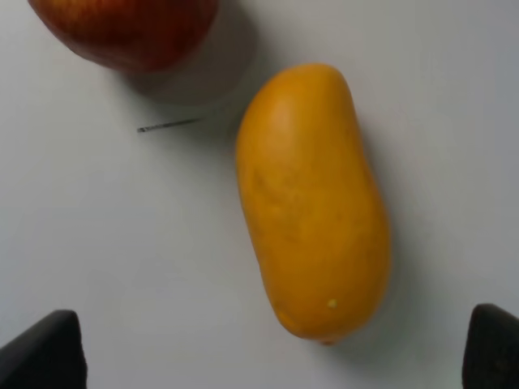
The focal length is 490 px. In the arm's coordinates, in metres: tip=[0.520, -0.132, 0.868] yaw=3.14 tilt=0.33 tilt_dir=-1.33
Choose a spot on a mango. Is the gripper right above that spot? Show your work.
Mango: at (312, 203)
Going straight down, the gripper lands at: (277, 249)
Gap right in the image: about 0.015 m
Gap up in the image: about 0.019 m
Image right, in the arm's axes = (cos(yaw), sin(yaw)) = (cos(3.14), sin(3.14)) = (-1.000, 0.002)
Image up, in the arm's axes = (-sin(yaw), cos(yaw)) = (-0.002, -1.000)
Move = gap right * image right + gap up * image up = 0.015 * (-1.000, 0.002) + 0.019 * (-0.002, -1.000) = (-0.015, -0.019) m
New position = tip + move = (0.520, -0.132) + (-0.015, -0.019) = (0.505, -0.151) m
Length of the move = sqrt((-0.015)^2 + (-0.019)^2) = 0.024 m
Lined up (within 0.02 m)? 0.024 >= 0.02, so no
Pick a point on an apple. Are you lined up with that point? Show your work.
Apple: at (126, 31)
Going straight down, the gripper lands at: (277, 249)
Gap right in the image: about -0.059 m
Gap up in the image: about 0.087 m
Image right, in the arm's axes = (cos(yaw), sin(yaw)) = (cos(3.14), sin(3.14)) = (-1.000, 0.002)
Image up, in the arm's axes = (-sin(yaw), cos(yaw)) = (-0.002, -1.000)
Move = gap right * image right + gap up * image up = -0.059 * (-1.000, 0.002) + 0.087 * (-0.002, -1.000) = (0.059, -0.087) m
New position = tip + move = (0.520, -0.132) + (0.059, -0.087) = (0.579, -0.219) m
Length of the move = sqrt(0.059^2 + (-0.087)^2) = 0.105 m
Lined up (within 0.02 m)? 0.105 >= 0.02, so no
